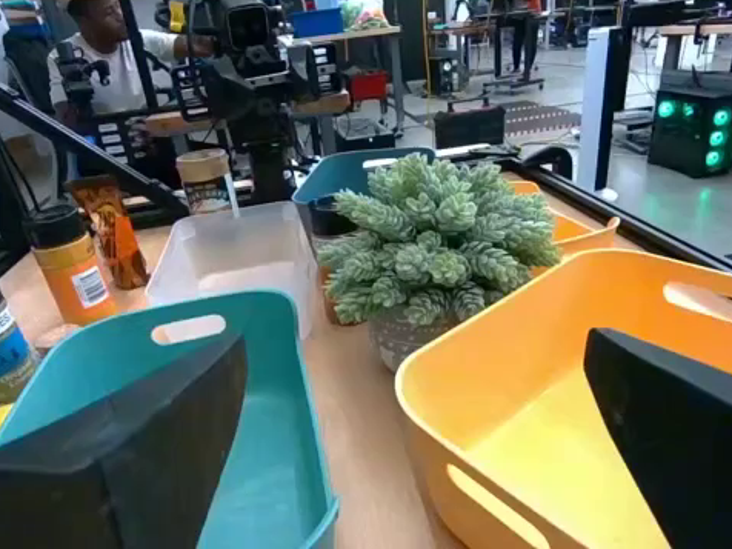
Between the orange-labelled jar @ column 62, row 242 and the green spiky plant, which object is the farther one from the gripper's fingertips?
the orange-labelled jar

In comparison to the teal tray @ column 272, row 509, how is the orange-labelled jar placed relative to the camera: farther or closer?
farther

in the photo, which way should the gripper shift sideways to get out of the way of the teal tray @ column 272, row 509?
right

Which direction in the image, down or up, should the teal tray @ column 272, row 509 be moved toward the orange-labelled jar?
up

